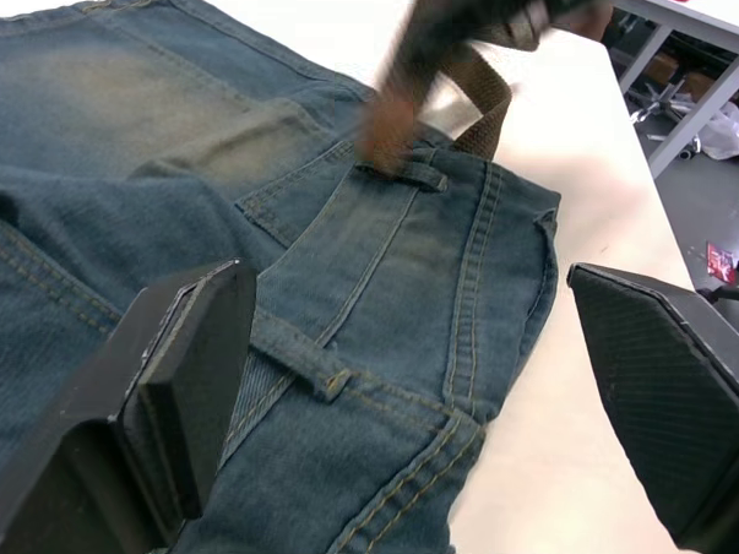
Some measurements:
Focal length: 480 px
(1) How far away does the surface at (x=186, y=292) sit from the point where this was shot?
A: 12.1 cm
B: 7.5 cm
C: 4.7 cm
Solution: B
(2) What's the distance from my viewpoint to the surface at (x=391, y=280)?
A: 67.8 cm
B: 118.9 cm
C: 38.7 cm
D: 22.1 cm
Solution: D
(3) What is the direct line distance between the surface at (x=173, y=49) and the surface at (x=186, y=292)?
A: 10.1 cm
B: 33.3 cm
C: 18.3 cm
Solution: B
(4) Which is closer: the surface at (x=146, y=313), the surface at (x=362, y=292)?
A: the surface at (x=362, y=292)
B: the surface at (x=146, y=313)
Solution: B
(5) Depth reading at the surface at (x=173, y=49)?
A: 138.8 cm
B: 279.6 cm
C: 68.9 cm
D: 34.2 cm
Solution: D
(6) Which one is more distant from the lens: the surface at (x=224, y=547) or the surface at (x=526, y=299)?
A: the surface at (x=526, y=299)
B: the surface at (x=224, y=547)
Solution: A
